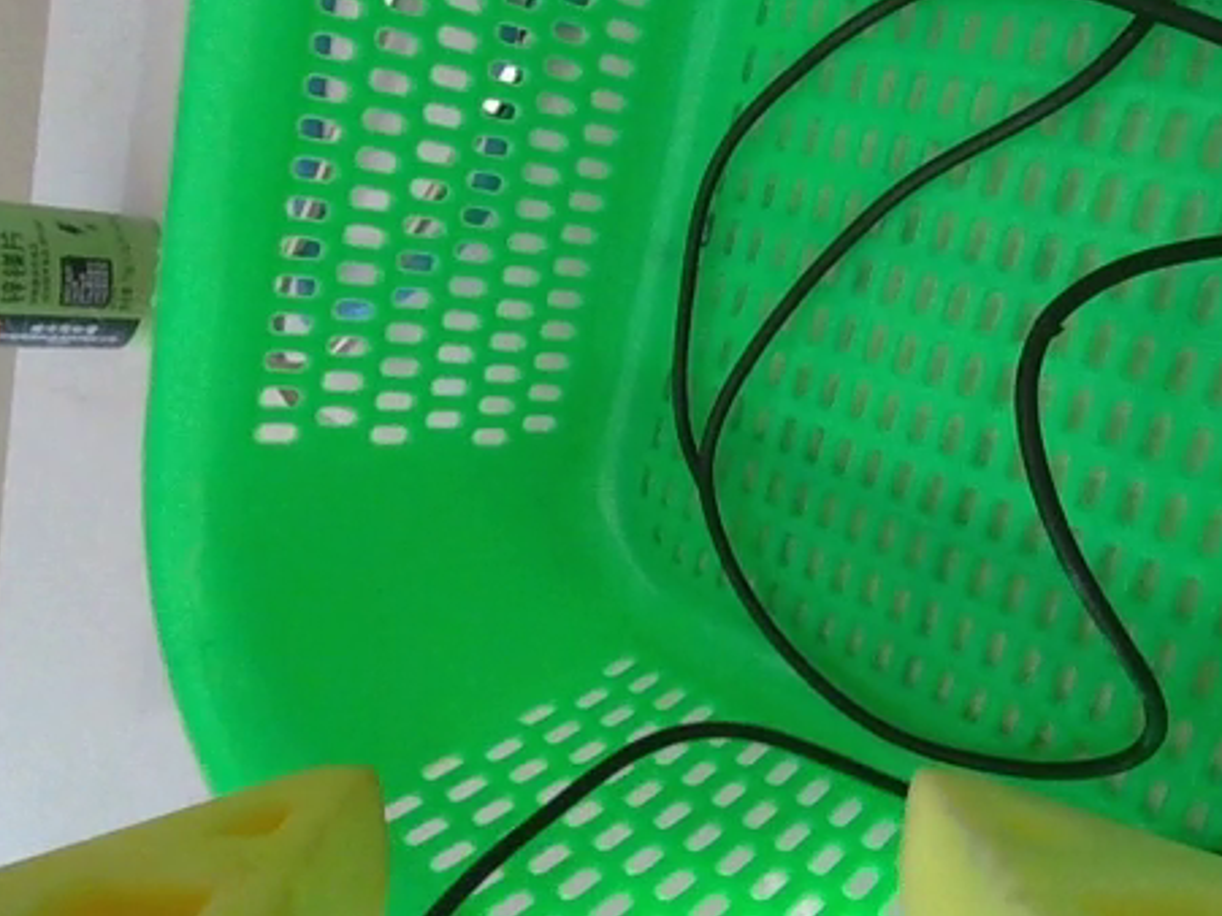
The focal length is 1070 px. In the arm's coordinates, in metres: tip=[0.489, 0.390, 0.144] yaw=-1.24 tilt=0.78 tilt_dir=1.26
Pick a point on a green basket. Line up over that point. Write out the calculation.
Green basket: at (445, 467)
Going straight down, the gripper lands at: (1063, 617)
Error right in the image ≈ -0.118 m
Error up in the image ≈ 0.024 m
Image right, in the arm's axes = (cos(yaw), sin(yaw)) = (cos(-1.24), sin(-1.24)) = (0.325, -0.946)
Image up, in the arm's axes = (-sin(yaw), cos(yaw)) = (0.946, 0.325)
Move = error right × image right + error up × image up = -0.118 × (0.325, -0.946) + 0.024 × (0.946, 0.325) = (-0.016, 0.119) m
Goal = tip + move = (0.489, 0.390) + (-0.016, 0.119) = (0.473, 0.509) m
Distance to move = √((-0.016)² + 0.119²) = 0.120 m
Lined up already (within 0.02 m)? 0.120 ≥ 0.02, so no
